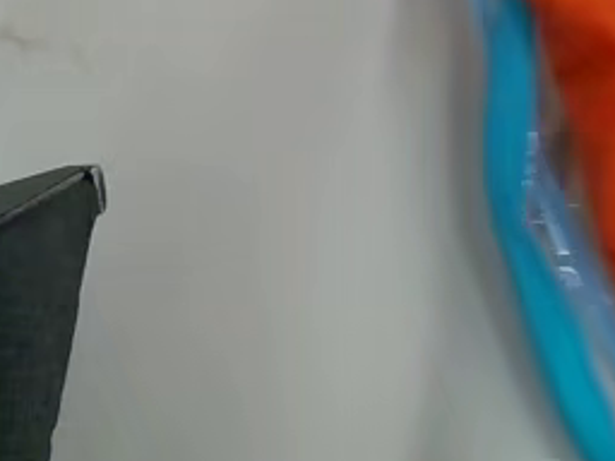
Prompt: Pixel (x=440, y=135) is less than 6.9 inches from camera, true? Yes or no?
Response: No

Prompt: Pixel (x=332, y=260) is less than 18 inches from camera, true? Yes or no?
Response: Yes

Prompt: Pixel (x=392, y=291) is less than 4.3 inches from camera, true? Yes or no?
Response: No

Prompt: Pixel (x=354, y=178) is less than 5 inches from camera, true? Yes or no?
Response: No

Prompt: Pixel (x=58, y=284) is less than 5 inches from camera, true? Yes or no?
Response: Yes

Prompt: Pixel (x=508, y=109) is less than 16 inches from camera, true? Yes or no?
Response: Yes

